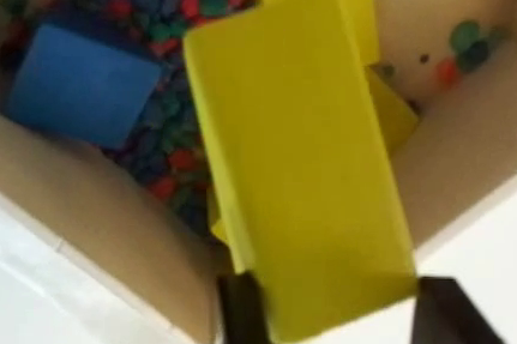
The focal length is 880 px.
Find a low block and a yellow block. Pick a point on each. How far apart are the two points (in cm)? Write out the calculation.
Low block: at (85, 79), depth ≈ 24.9 cm
Yellow block: at (319, 241), depth ≈ 16.4 cm
Offset in the image plane ≈ 7.0 cm
Depth offset = 24.9 − 16.4 = 8.5 cm
Total distance = √(offset in the image plane² + depth offset²) = √(7.0² + 8.5²) = 11.0 cm
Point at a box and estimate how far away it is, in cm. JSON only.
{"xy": [26, 191], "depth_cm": 23.3}
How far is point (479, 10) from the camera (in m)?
0.255
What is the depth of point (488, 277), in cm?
30.6
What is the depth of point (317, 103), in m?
0.165
